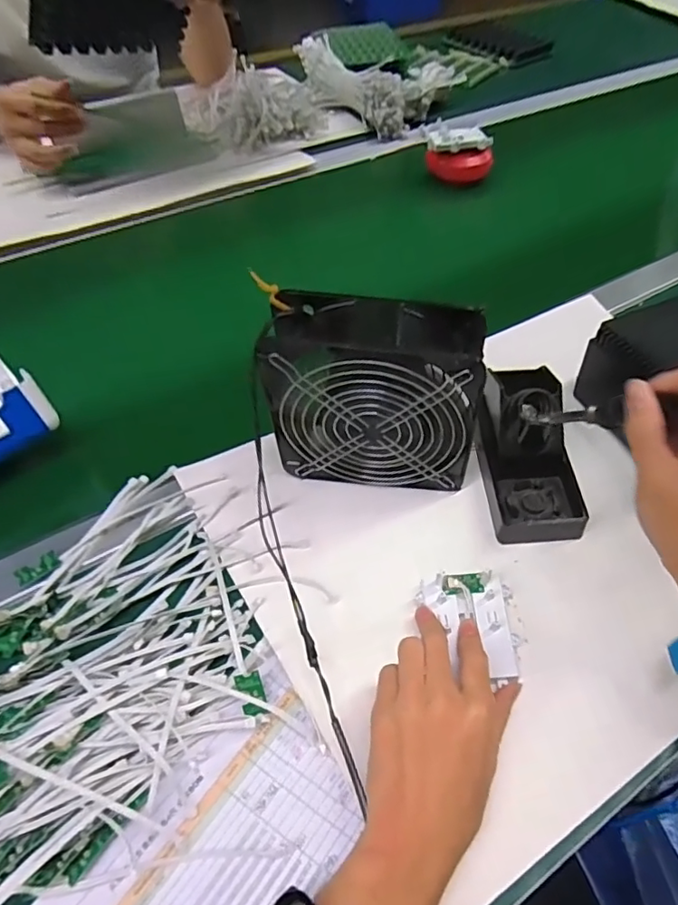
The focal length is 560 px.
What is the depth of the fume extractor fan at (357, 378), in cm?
43.5
